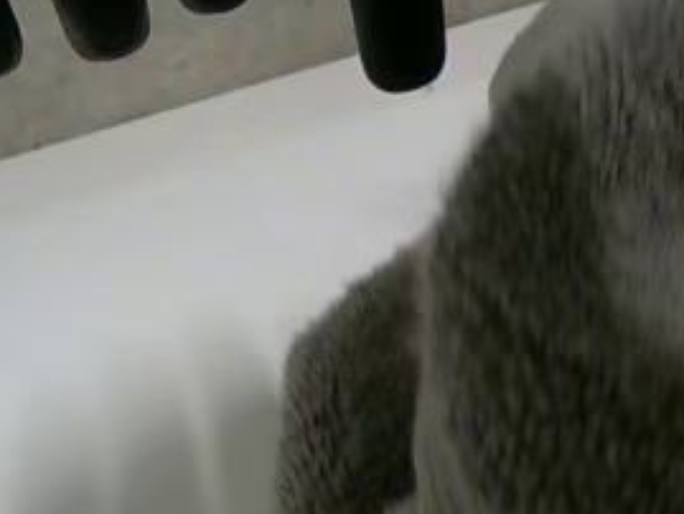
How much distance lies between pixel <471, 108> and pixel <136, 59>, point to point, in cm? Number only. 22.2
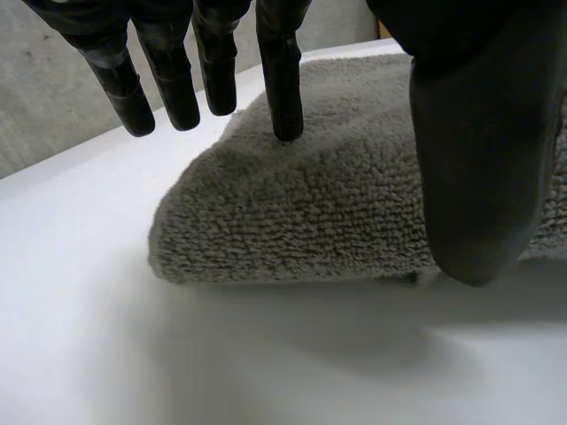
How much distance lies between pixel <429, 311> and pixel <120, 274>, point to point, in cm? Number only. 20.1
